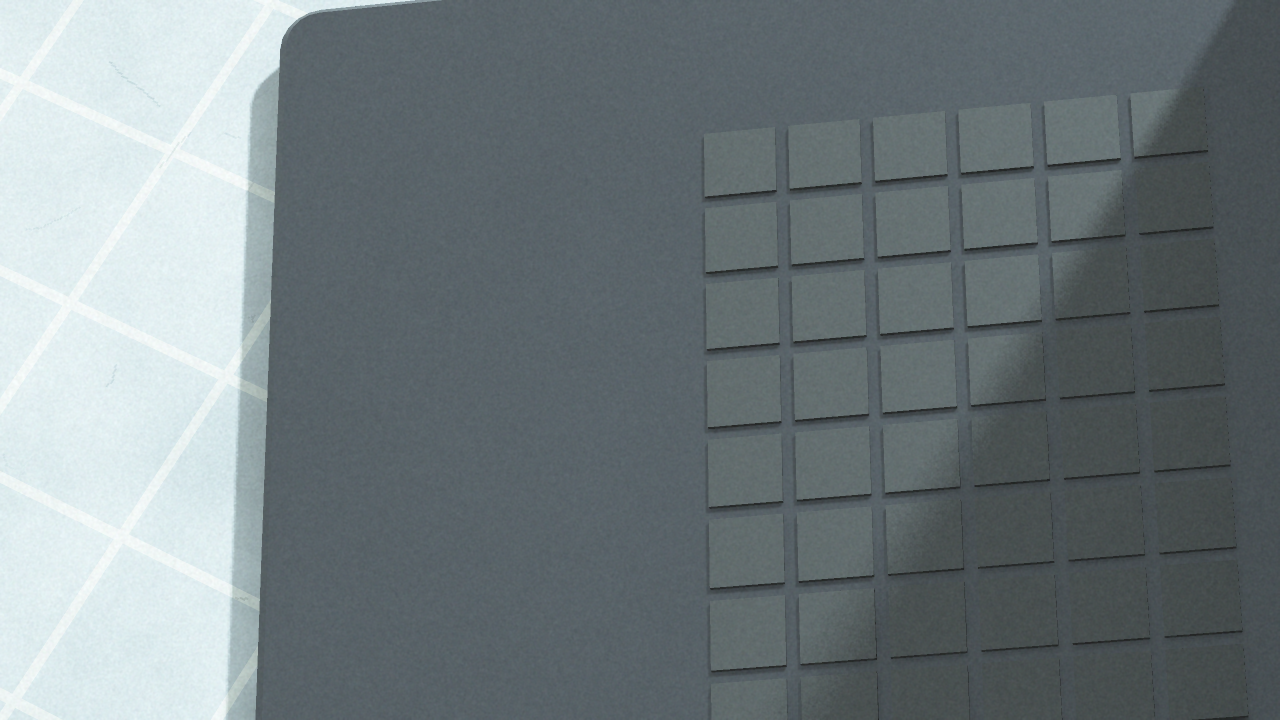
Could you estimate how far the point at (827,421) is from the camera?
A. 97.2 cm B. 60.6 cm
A
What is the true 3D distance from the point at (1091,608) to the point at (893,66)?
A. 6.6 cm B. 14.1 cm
B
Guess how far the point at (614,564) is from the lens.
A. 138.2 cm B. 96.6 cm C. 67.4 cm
B
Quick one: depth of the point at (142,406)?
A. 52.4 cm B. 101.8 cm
B
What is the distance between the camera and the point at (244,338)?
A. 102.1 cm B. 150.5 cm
A
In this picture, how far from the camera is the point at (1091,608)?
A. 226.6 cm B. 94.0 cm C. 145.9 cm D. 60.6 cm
B
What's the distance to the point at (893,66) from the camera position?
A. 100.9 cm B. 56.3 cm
A
